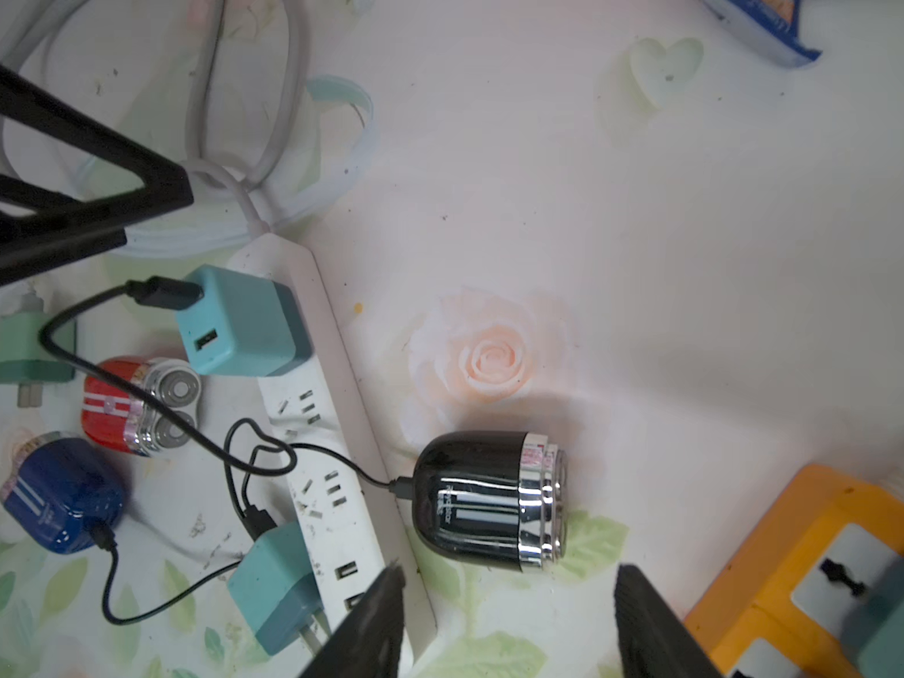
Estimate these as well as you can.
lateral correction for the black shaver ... Left
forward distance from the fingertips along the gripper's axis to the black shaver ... 6.2 cm
